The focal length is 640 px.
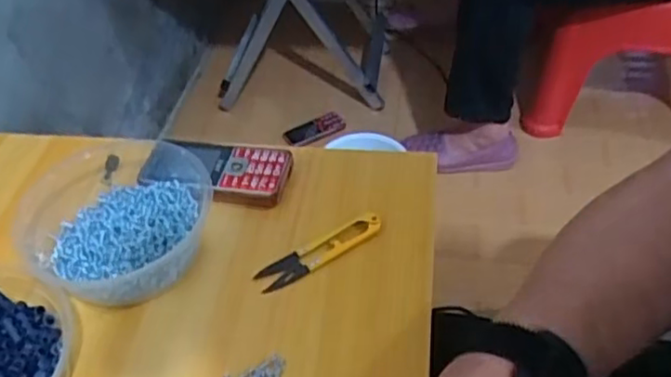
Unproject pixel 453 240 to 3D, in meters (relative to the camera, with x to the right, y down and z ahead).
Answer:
(0.212, 0.092, 1.153)

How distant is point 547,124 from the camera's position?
1.330 metres

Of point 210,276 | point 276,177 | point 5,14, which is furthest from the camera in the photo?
point 5,14

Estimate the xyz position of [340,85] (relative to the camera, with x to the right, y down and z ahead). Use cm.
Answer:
(1.2, -25.0, 154.7)

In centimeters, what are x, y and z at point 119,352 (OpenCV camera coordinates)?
(-15.1, 11.5, 44.6)

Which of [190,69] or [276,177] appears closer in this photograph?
[276,177]

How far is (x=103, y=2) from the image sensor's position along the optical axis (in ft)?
3.861

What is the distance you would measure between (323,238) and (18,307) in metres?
0.221

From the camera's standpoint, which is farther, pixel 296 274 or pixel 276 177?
pixel 276 177

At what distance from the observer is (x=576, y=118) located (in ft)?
4.480

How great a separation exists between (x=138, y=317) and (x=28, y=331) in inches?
2.97

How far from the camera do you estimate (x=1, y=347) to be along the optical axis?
41.0cm

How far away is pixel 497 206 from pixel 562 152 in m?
0.224

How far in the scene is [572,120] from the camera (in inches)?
53.49

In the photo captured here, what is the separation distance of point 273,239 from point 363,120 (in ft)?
3.550

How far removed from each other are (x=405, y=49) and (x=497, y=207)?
1.755 ft

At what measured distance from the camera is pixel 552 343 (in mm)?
298

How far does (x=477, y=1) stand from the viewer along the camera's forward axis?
111.7cm

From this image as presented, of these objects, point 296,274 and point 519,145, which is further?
point 519,145

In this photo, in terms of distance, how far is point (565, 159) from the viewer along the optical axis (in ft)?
4.301

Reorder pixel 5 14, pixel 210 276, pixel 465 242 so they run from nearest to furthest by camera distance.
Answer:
pixel 210 276 < pixel 5 14 < pixel 465 242

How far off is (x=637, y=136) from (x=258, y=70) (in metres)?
0.839

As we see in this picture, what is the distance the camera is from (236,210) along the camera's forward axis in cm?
53.6
